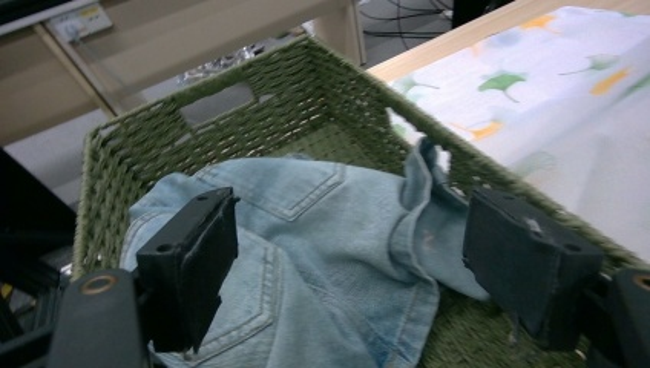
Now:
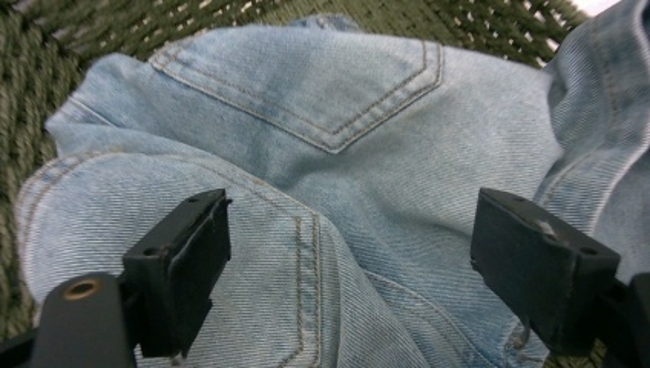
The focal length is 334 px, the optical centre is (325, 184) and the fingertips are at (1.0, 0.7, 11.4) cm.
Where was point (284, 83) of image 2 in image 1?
[265, 184]
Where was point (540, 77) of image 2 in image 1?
[394, 177]
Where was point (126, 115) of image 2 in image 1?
[175, 204]
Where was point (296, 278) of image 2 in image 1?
[262, 278]
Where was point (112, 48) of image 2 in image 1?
[164, 176]
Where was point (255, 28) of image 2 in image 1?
[251, 158]
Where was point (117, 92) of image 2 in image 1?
[171, 193]
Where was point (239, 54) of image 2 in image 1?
[242, 170]
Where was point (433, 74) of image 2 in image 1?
[339, 176]
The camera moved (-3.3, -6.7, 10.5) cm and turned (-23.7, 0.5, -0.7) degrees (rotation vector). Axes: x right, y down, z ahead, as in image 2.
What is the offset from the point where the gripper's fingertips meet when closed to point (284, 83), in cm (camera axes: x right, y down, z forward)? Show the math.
Match in image 1: (265, 184)
Lens distortion: small
With the camera's turn undone = (265, 184) rotated by (23.7, -0.5, 0.7) degrees = (257, 36)
Parallax in y = 36 - 83 = -47 px
Pixels from centre = 36 - 184 = -148 px
Depth = (focal length × move down - pixels from centre × move ahead) / parallax = (334 × (-6.7) - (-148) × 10.5) / (-47) = (-2237.8 - (-1554)) / (-47) = -683.8 / (-47) = 14.5 cm
Right of the camera = (x - centre x) × depth / focal length = (284 - 325) × 14.5 / 334 = -1.8 cm
Down from the camera = (y - centre y) × depth / focal length = (83 - 184) × 14.5 / 334 = -4.4 cm
From the fingertips = (right, down, depth) - fingertips = (-1.8, -4.4, 14.5) - (1.0, 0.7, 11.4) = (-2.8, -5.1, 3.1) cm
Between the fingers? no
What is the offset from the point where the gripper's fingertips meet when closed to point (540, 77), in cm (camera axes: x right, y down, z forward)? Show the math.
Match in image 1: (394, 177)
Lens distortion: small
With the camera's turn undone = (394, 177) rotated by (23.7, -0.5, 0.7) degrees = (399, 30)
Parallax in x = 399 - 540 = -141 px
Pixels from centre = 399 - 325 = 74 px
Depth = (focal length × move right - pixels from centre × move ahead) / parallax = (334 × (-3.3) - 74 × 10.5) / (-141) = (-1102.2 - 777) / (-141) = -1879.2 / (-141) = 13.3 cm
Right of the camera = (x - centre x) × depth / focal length = (540 - 325) × 13.3 / 334 = 8.6 cm
Down from the camera = (y - centre y) × depth / focal length = (77 - 184) × 13.3 / 334 = -4.3 cm
From the fingertips = (right, down, depth) - fingertips = (8.6, -4.3, 13.3) - (1.0, 0.7, 11.4) = (7.6, -5.0, 1.9) cm
Between the fingers? no
